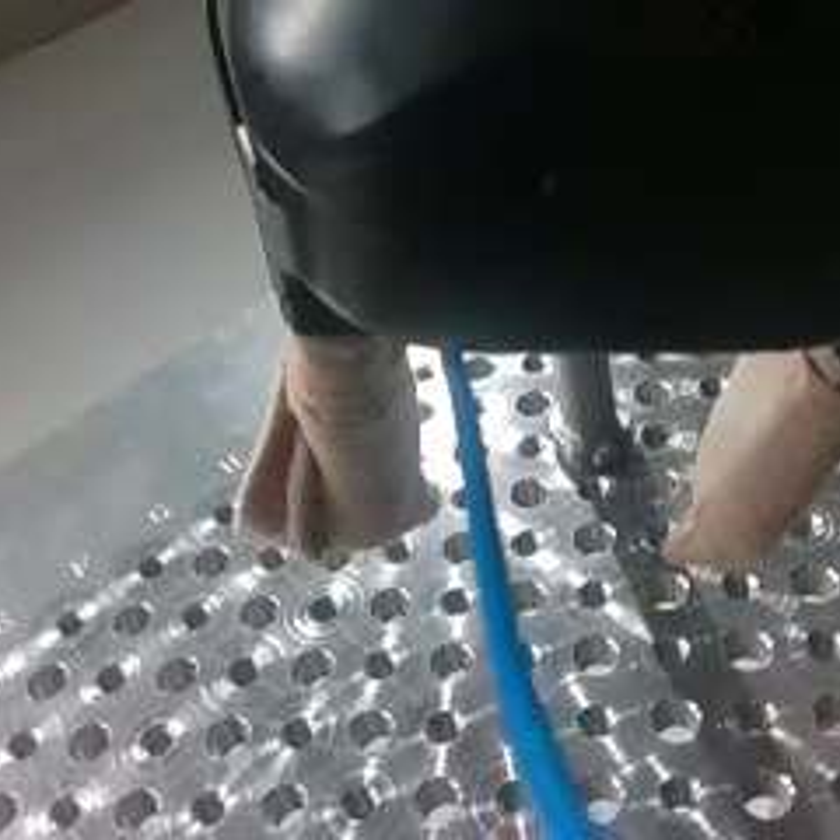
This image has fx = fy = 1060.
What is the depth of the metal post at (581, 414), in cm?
23.4
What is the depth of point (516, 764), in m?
0.19
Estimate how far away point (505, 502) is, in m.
0.23
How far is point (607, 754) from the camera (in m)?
0.19
